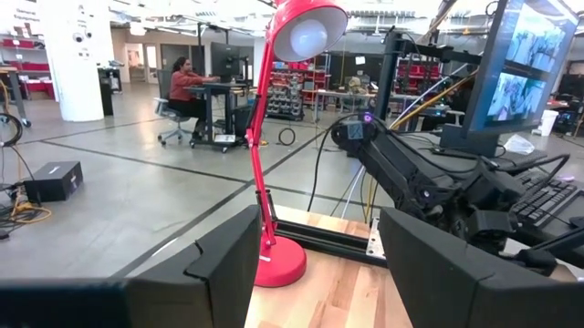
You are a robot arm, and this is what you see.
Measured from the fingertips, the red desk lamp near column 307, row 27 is 16 inches away.
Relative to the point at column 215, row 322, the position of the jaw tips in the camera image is higher.
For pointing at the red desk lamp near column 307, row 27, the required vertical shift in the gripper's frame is up.
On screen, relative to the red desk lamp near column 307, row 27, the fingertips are lower.
